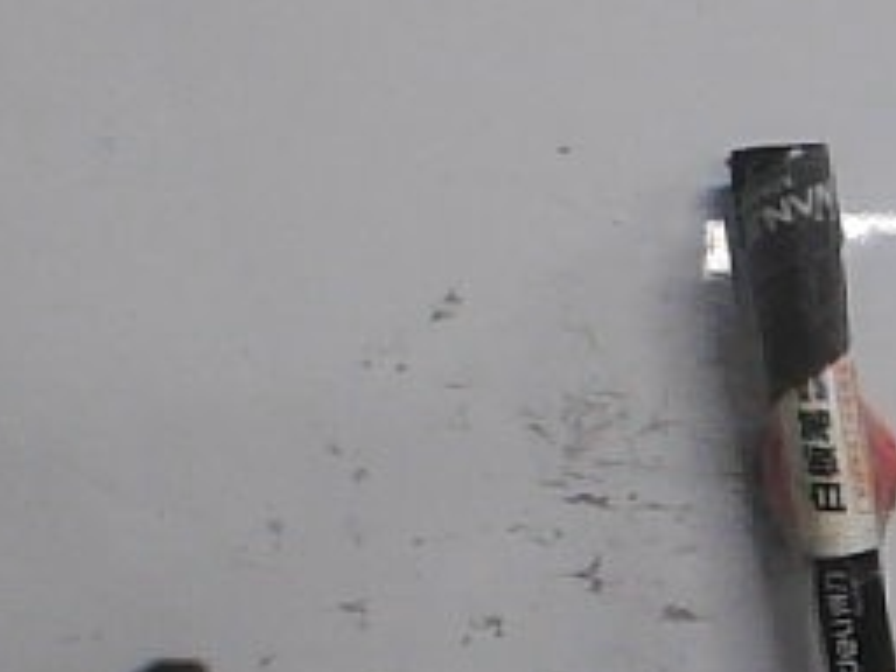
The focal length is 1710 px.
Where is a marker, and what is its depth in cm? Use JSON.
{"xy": [785, 218], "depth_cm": 33.4}
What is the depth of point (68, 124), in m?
0.354
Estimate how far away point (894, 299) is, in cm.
36.7
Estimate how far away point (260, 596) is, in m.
0.360
